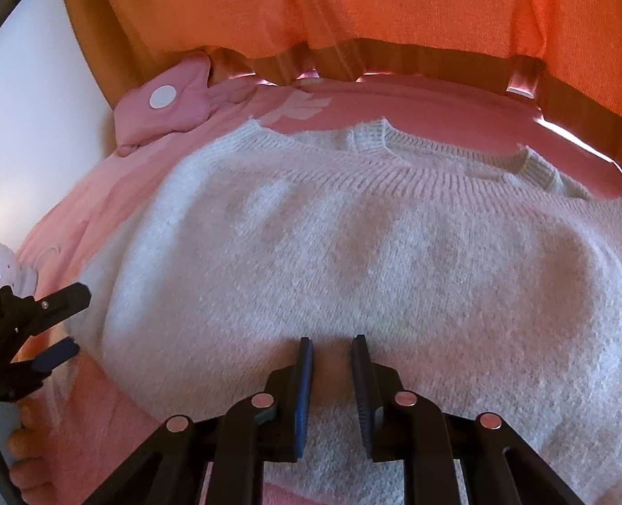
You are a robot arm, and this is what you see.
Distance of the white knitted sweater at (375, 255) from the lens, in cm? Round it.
14 cm
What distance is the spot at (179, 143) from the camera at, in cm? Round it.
36 cm
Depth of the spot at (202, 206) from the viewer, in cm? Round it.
21 cm
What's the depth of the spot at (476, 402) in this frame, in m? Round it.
0.09 m
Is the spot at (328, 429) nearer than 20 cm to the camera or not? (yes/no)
yes
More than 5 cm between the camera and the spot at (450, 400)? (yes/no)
yes
